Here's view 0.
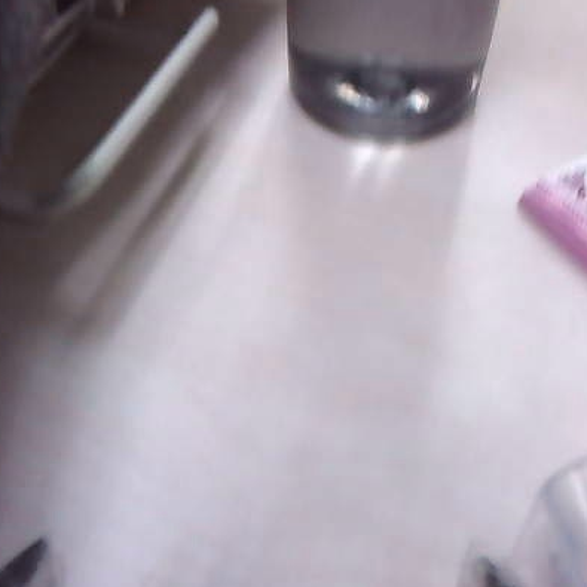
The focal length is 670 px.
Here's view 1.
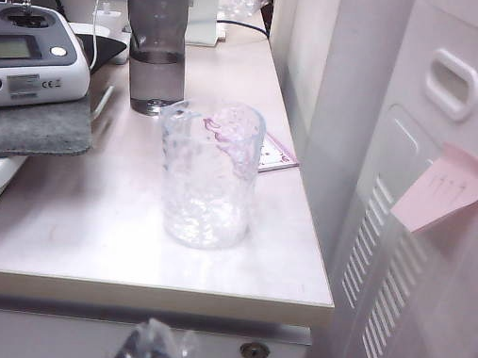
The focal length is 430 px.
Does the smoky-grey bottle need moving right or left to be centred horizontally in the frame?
right
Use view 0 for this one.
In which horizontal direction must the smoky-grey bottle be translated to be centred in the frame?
left
